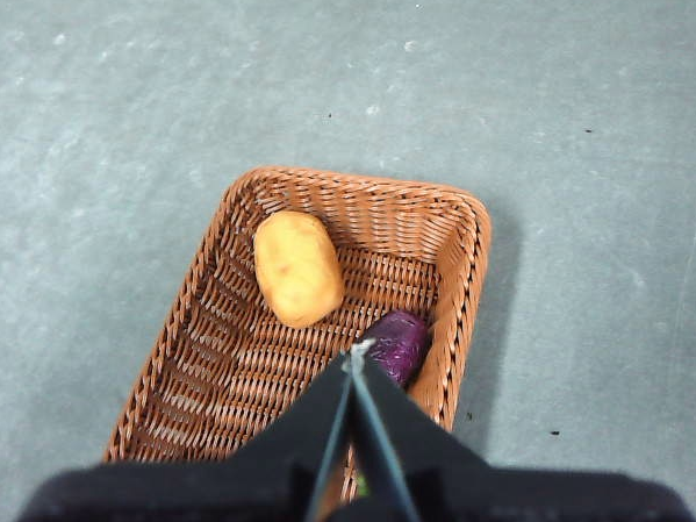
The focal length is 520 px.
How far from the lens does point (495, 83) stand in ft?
1.53

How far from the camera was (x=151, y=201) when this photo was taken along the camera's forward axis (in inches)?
18.83

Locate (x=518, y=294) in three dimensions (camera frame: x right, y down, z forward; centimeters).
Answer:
(12.3, 2.4, 37.5)

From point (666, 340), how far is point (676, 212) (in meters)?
0.10

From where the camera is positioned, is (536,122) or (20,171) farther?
(20,171)

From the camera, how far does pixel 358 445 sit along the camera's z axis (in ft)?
0.37

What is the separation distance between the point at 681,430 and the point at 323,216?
0.27 m

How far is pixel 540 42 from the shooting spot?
479mm

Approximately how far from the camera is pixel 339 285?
352 millimetres

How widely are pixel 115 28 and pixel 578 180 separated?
0.53m

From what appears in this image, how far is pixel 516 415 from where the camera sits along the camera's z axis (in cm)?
33.9

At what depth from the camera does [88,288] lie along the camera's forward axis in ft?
1.47

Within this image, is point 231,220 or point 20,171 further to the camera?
point 20,171

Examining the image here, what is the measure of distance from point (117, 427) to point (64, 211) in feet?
0.85

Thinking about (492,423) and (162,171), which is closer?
(492,423)

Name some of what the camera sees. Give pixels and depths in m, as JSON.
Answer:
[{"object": "potato", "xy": [298, 267], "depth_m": 0.340}, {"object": "basket", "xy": [200, 357], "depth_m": 0.358}, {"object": "purple eggplant", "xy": [396, 344], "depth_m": 0.324}]

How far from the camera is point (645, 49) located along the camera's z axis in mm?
451

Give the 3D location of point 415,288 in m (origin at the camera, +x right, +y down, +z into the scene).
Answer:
(0.049, 0.020, 0.381)
